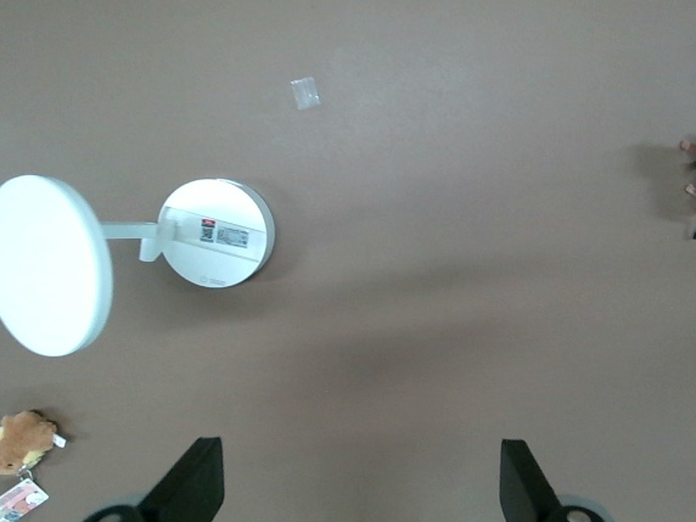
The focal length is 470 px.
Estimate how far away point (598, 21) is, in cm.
49.4
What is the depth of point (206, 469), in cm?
13.7
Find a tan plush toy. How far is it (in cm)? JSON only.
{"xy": [28, 433], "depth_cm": 55.6}
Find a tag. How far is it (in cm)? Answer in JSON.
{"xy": [26, 497], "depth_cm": 59.4}
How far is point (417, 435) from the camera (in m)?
0.586
